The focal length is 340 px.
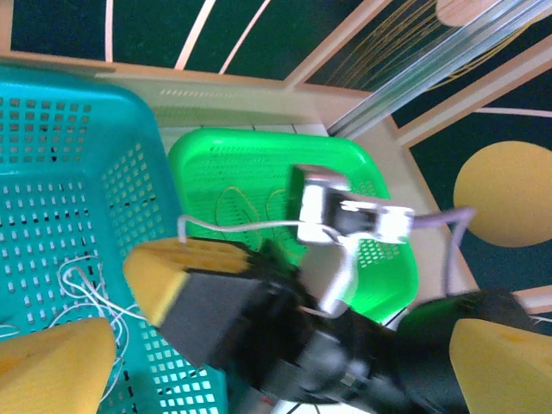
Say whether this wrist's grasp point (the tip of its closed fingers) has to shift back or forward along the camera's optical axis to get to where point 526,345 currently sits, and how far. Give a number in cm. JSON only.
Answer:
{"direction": "back", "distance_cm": 2.0}

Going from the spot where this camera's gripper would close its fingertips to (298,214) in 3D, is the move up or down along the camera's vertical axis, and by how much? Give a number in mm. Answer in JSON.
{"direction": "up", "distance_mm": 31}

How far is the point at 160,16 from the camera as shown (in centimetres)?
28.4

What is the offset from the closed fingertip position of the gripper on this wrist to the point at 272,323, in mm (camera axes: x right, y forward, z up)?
(-3, 88, -27)

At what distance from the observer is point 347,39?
43.3 cm

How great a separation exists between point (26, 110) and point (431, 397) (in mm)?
351

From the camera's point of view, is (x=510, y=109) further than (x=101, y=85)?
Yes

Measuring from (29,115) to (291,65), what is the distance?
29.6cm

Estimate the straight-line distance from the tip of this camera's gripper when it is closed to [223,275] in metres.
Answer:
0.080

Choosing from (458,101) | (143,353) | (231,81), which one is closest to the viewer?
(143,353)

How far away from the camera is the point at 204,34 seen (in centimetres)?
32.4

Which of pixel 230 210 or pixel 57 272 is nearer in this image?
pixel 57 272

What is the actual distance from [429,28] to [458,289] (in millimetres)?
459

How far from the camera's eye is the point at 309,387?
0.566ft

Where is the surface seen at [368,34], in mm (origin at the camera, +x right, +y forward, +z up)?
(123, 442, 227)

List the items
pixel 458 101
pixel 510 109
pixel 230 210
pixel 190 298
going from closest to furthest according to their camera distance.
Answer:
pixel 190 298
pixel 230 210
pixel 510 109
pixel 458 101

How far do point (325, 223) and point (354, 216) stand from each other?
1.6 cm

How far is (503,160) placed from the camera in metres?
0.557

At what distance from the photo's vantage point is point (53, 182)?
0.340 m

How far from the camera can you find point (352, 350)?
176 mm

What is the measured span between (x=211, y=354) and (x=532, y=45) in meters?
0.619

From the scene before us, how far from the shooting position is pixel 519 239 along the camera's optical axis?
56.2 centimetres

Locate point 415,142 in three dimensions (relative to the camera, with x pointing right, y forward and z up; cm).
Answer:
(26.9, 64.9, 12.7)

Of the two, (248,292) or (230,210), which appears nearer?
(248,292)

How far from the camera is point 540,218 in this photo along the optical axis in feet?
1.764

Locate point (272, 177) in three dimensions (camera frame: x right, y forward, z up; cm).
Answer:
(-0.3, 51.5, 4.8)

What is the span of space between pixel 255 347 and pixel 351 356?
50mm
